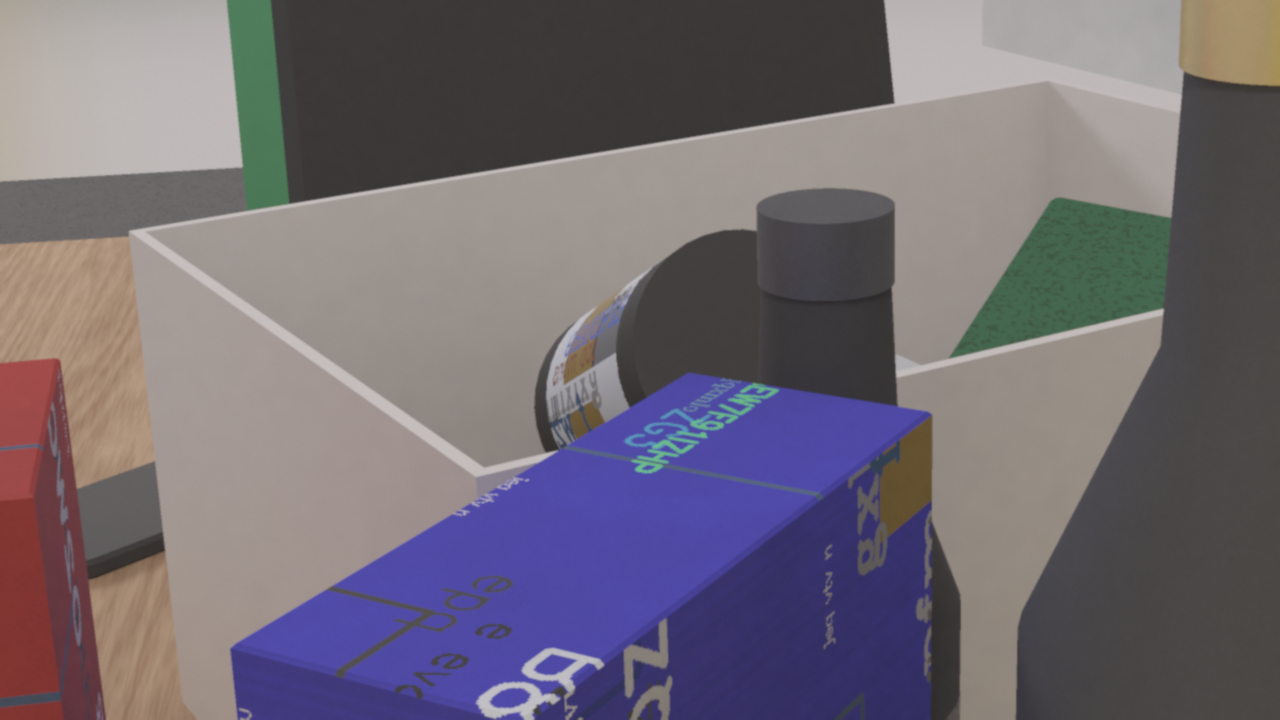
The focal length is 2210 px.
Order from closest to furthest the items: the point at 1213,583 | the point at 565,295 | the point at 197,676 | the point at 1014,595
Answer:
1. the point at 1213,583
2. the point at 1014,595
3. the point at 197,676
4. the point at 565,295

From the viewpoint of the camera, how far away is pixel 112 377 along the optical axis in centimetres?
110.8

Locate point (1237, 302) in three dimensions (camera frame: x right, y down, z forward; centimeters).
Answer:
(9.2, -0.9, 34.2)

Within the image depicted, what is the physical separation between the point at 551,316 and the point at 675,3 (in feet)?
1.70

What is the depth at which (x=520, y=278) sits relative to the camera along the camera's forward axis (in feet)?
2.59

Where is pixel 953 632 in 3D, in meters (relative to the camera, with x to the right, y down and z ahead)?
(0.070, 0.061, 0.497)

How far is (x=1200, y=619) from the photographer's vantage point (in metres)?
0.34

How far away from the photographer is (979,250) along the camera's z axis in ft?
2.92

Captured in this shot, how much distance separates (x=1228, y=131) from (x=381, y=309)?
18.31 inches

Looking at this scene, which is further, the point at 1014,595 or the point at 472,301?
the point at 472,301

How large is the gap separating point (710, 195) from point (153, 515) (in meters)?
0.28

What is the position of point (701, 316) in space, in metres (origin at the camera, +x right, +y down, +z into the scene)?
(0.017, -0.012, 0.606)

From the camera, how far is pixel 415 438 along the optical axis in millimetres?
529

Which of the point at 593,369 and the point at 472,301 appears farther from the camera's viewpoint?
the point at 472,301

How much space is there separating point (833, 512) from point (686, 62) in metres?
0.90

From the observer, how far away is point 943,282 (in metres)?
0.89

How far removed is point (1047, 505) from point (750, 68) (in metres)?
0.72

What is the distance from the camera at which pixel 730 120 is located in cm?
128.1

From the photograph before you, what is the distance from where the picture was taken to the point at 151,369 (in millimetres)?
724

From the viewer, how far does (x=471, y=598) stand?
0.36m

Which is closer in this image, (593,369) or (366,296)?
(593,369)

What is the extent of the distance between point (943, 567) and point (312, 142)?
0.81 metres

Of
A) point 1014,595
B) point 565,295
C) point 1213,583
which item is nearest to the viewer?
point 1213,583
